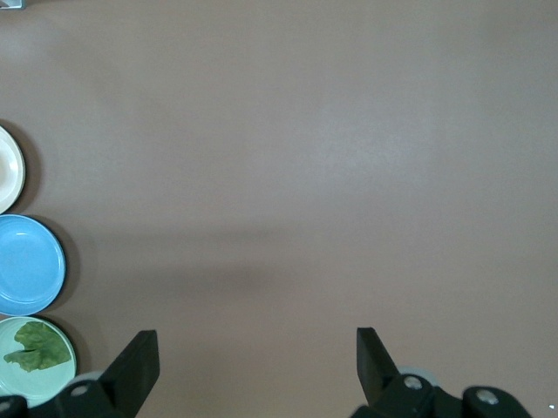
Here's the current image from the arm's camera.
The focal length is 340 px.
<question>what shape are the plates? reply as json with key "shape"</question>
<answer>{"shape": "round"}</answer>
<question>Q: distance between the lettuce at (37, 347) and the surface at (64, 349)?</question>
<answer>5.3 cm</answer>
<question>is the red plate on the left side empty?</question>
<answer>no red plate, the empty ones are blue and white</answer>
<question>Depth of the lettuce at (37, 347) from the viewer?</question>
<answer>65.8 cm</answer>
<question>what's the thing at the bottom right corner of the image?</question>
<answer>a black gripper finger</answer>
